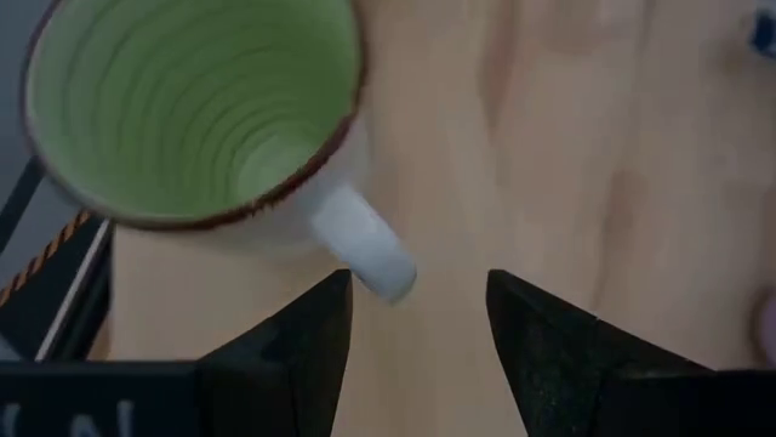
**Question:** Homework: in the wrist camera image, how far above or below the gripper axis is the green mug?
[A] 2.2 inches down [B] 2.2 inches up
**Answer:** [B]

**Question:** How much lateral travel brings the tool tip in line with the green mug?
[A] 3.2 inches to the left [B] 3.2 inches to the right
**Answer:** [A]

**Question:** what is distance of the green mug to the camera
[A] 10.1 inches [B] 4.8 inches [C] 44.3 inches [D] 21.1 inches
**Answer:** [B]

